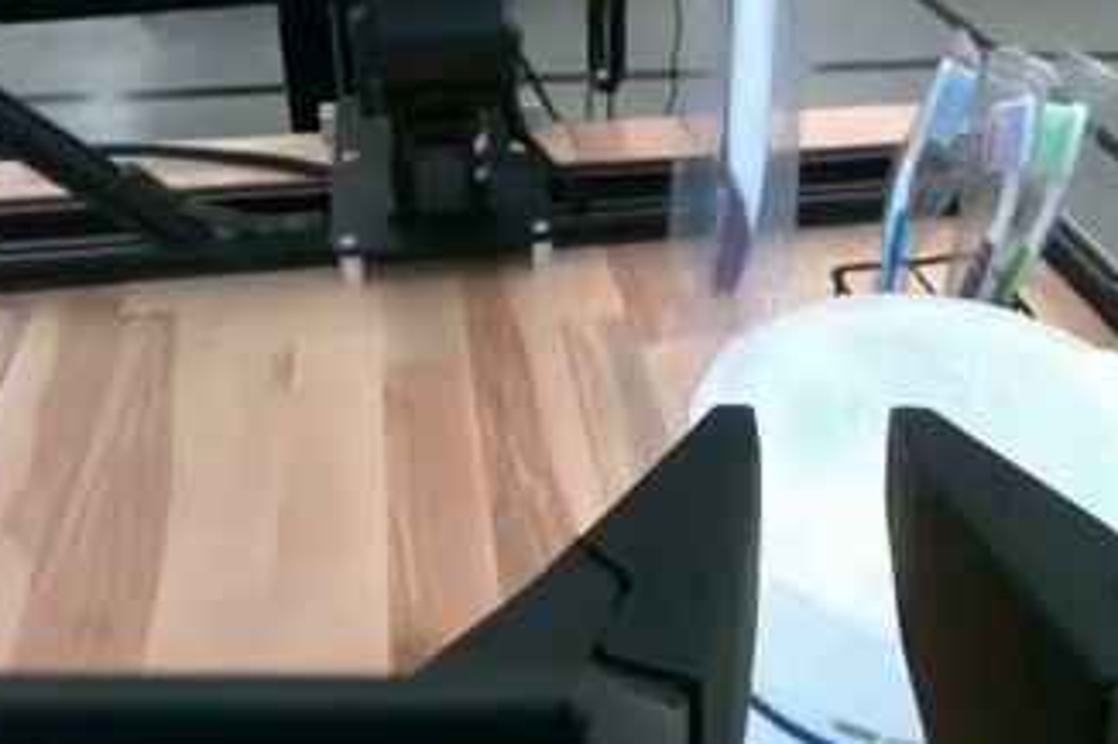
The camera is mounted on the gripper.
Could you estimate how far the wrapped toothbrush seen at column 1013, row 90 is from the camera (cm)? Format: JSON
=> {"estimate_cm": 42}
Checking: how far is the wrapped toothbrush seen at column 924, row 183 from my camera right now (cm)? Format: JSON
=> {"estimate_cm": 46}
